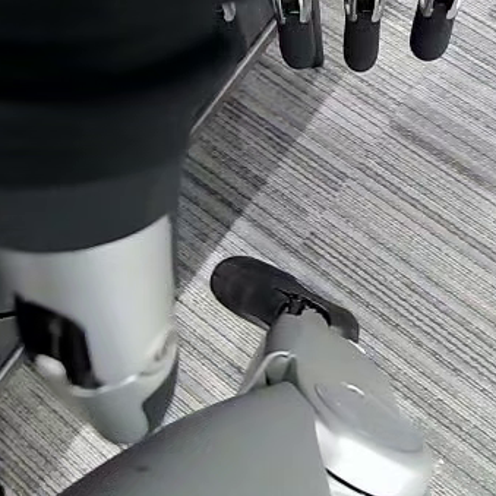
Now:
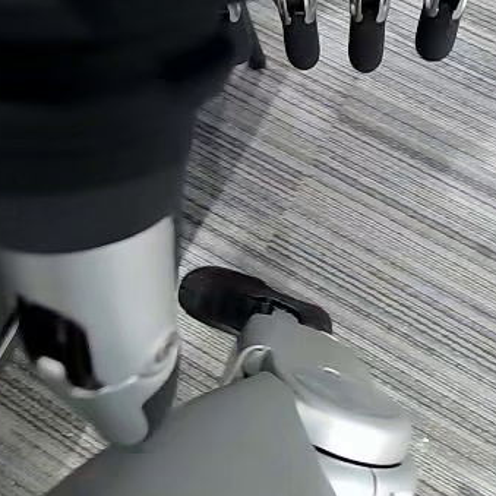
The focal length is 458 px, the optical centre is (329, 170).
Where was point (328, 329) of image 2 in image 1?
[355, 336]
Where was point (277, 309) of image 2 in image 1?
[307, 308]
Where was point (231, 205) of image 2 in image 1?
[273, 198]
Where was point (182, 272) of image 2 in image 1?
[217, 259]
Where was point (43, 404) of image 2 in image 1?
hidden
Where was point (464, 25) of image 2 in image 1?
out of view
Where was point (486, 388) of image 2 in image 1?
out of view
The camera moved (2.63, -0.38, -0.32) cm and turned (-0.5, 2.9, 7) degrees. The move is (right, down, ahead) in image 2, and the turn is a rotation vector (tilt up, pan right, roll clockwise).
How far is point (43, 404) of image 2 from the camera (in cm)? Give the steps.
Match in image 1: hidden, so can't triangulate
Estimated depth ≈ 52.4 cm
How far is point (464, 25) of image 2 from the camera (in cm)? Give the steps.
Match in image 1: out of view, so can't triangulate
Estimated depth ≈ 59.0 cm
